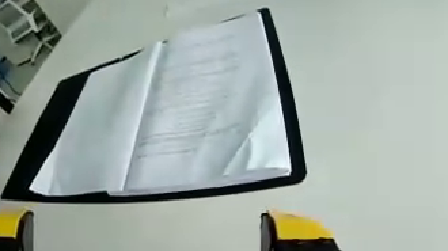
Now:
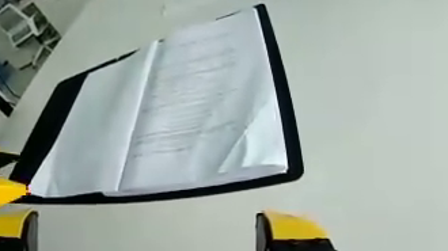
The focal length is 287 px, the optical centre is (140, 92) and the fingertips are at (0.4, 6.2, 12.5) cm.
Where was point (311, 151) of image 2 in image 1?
[315, 154]
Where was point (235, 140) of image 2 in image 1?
[240, 143]
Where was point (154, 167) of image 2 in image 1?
[158, 168]
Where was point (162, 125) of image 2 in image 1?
[166, 126]
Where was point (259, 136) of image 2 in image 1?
[264, 139]
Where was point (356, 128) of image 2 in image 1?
[357, 132]
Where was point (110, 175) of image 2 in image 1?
[115, 175]
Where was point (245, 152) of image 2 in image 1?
[250, 155]
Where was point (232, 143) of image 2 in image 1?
[237, 145]
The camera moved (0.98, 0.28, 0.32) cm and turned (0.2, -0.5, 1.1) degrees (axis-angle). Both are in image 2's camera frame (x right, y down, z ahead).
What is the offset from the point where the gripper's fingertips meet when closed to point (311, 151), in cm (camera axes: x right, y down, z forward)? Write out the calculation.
Match in image 1: (315, 154)
Lens distortion: too large to triangulate
Depth by eye ≈ 22.6 cm
Right of the camera ≈ 15.7 cm
Down from the camera ≈ 5.4 cm
Offset = (right, down, depth) − fingertips = (15.7, 5.4, 22.6) − (0.4, 6.2, 12.5) = (15.3, -0.8, 10.1) cm
Between the fingers? no
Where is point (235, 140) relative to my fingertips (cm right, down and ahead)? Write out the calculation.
Match in image 1: (240, 143)
Lens distortion: small
With the camera's turn undone = (240, 143) rotated by (-0.2, 0.5, -1.1) degrees = (244, 142)
Shift in x = 244 − 235 = 9 px, too small to triangulate
Depth by eye ≈ 27.3 cm
Right of the camera ≈ 9.5 cm
Down from the camera ≈ 4.8 cm
Offset = (right, down, depth) − fingertips = (9.5, 4.8, 27.3) − (0.4, 6.2, 12.5) = (9.1, -1.4, 14.8) cm
Between the fingers? no
